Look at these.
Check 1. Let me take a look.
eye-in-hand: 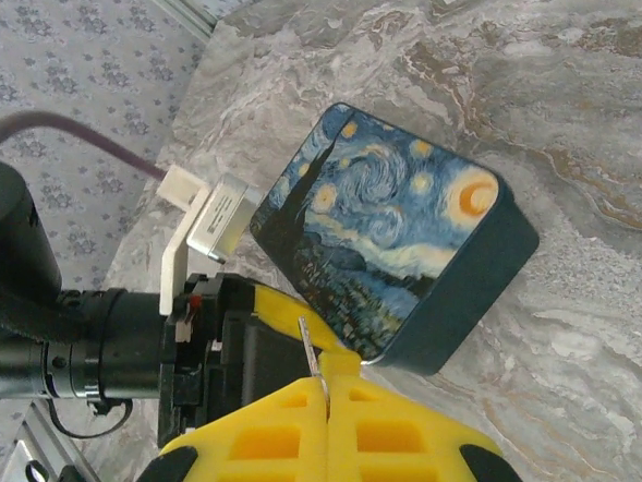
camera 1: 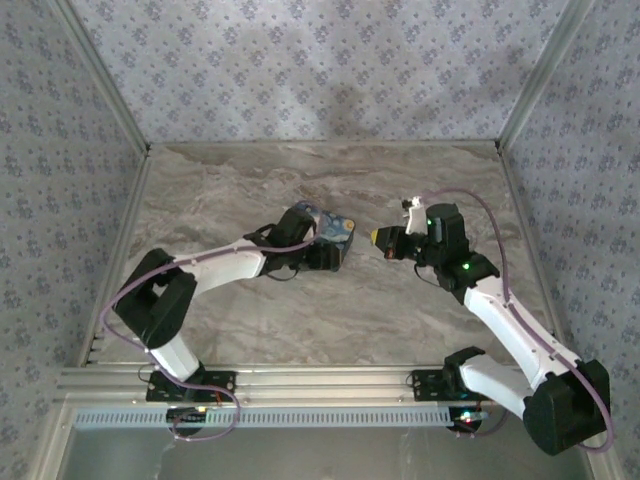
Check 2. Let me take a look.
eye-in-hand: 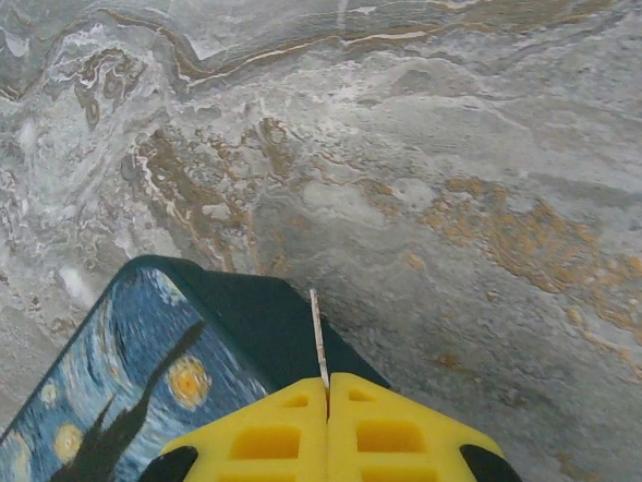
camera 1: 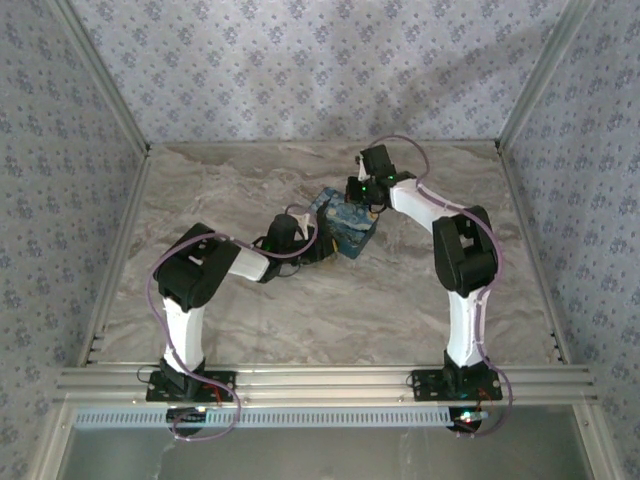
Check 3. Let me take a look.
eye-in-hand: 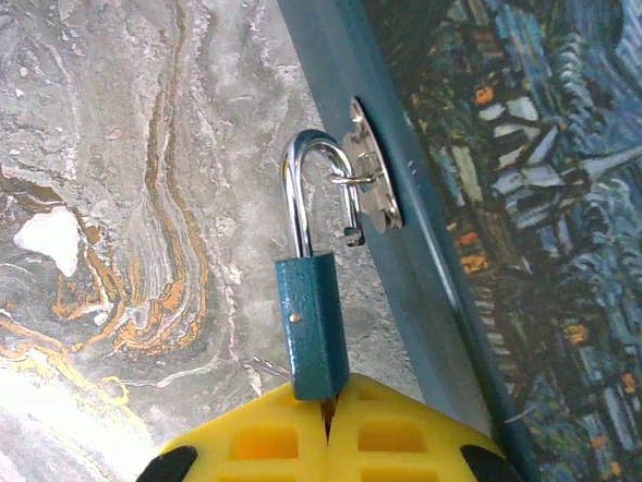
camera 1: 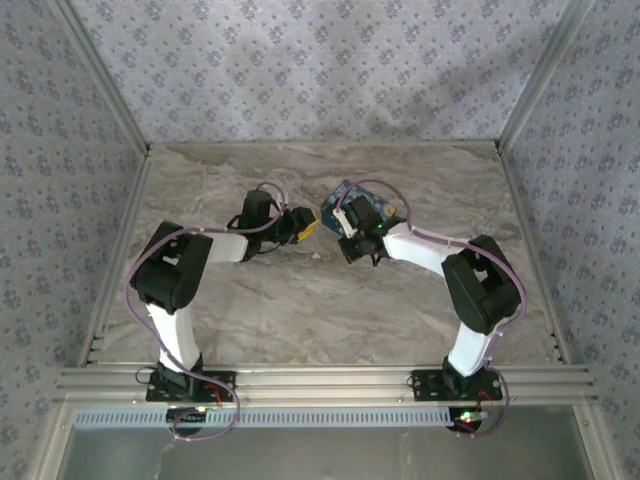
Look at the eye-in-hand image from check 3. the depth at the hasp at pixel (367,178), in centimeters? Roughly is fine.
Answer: Roughly 8cm
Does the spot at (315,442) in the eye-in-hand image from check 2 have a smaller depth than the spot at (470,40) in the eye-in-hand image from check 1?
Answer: Yes
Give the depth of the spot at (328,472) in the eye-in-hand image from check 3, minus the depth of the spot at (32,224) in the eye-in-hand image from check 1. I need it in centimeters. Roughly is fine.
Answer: -12cm
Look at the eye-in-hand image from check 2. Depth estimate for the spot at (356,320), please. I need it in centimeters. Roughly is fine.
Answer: Roughly 17cm
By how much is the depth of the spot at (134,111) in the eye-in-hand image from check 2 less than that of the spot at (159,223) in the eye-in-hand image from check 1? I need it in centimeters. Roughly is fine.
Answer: 39cm
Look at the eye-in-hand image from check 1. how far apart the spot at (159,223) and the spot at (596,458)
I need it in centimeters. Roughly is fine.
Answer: Roughly 58cm
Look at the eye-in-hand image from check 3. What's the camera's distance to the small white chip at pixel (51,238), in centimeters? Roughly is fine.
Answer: Roughly 13cm
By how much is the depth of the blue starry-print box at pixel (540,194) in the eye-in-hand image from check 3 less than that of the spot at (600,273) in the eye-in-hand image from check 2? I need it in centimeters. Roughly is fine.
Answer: 8cm
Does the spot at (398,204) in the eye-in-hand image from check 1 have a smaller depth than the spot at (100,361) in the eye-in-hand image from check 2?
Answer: No
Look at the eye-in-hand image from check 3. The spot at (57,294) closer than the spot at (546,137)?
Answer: No
